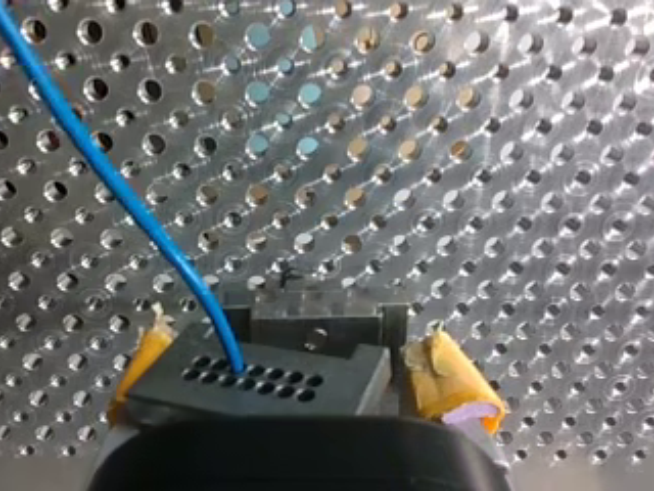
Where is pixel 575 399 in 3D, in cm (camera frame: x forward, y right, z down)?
(29.9, 11.8, 7.3)

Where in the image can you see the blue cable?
(105, 170)

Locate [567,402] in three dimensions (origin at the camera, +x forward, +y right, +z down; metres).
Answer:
(0.299, 0.114, 0.075)

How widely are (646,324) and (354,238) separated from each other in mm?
139

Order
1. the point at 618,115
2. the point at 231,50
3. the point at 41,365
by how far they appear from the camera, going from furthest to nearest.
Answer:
1. the point at 41,365
2. the point at 618,115
3. the point at 231,50

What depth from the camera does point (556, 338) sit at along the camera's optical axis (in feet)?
0.935

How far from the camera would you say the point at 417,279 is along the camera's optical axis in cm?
26.9

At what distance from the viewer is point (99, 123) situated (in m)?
0.234

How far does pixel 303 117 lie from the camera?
239 millimetres

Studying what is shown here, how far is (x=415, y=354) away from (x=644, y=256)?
184mm

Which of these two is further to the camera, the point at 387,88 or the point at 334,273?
the point at 334,273

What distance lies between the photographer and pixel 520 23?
0.232m

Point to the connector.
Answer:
[258,379]

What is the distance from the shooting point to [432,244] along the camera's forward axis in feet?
0.863

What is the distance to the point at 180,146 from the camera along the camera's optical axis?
23.9 centimetres

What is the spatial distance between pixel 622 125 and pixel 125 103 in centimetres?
19.2

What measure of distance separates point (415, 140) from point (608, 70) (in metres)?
0.075

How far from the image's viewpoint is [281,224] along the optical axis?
0.255 metres
